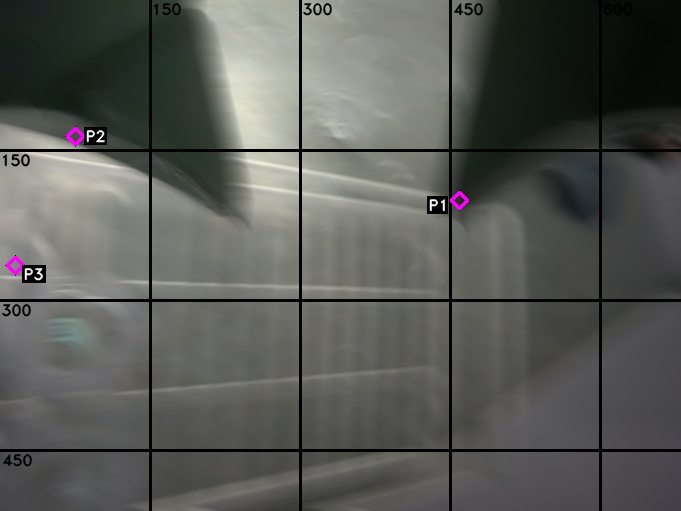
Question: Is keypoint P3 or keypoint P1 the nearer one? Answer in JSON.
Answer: {"value": "keypoint P1"}

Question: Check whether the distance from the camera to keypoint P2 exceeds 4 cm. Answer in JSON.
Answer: {"value": true}

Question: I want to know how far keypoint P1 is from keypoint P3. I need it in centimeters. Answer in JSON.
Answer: {"value_cm": 34.8}

